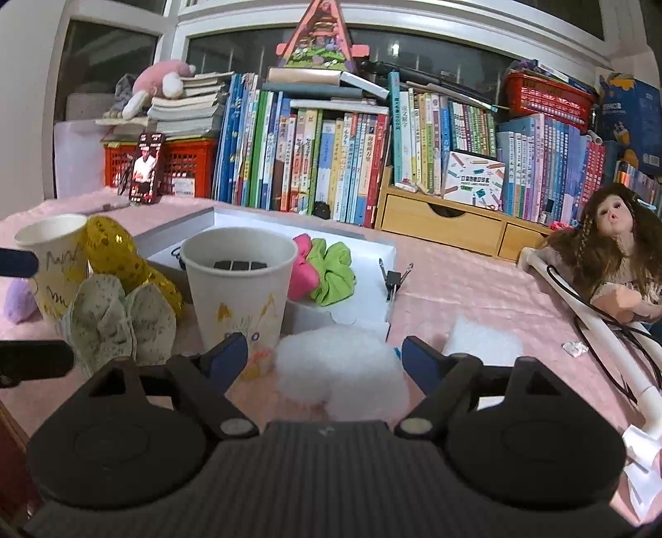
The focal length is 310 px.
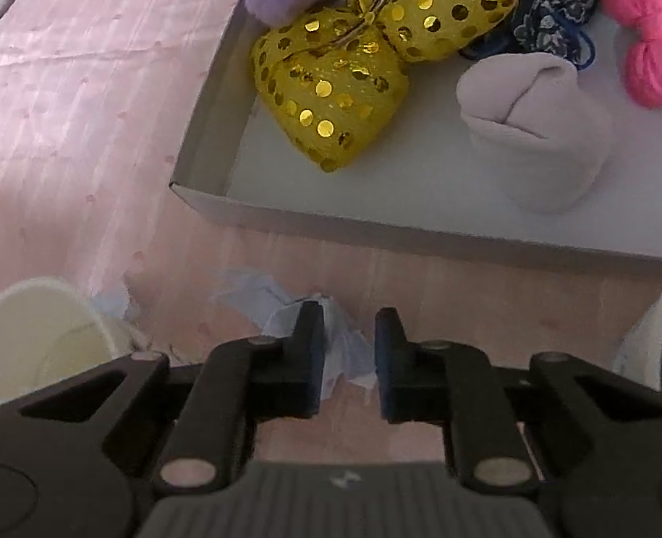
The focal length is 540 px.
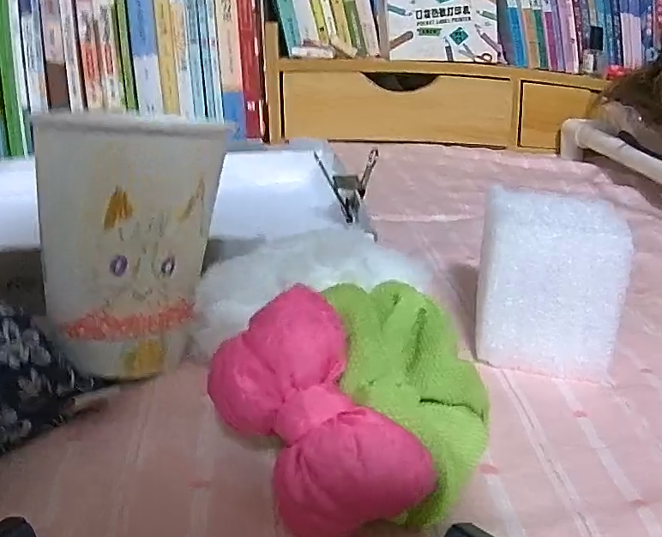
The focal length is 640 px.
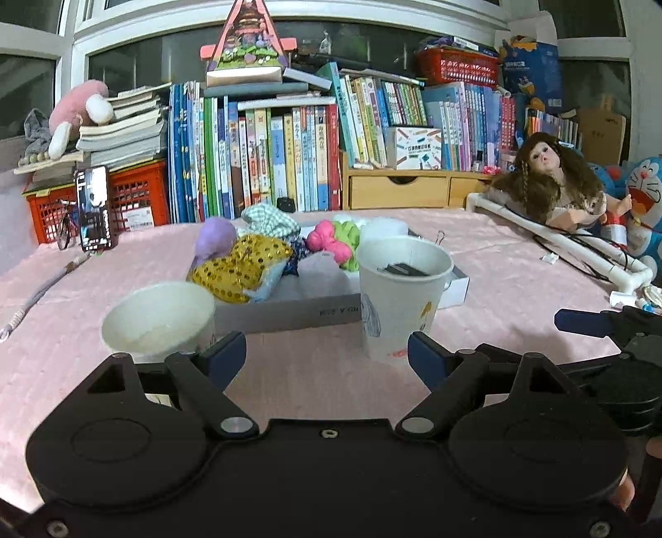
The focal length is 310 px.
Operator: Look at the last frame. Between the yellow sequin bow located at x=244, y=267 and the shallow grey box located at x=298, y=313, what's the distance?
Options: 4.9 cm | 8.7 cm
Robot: 8.7 cm
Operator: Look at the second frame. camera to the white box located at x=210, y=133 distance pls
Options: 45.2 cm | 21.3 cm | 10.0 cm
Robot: 21.3 cm
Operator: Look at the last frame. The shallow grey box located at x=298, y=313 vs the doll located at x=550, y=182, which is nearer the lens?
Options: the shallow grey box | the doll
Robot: the shallow grey box
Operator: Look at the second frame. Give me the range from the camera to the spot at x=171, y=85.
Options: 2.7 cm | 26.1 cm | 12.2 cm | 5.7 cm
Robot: 26.1 cm
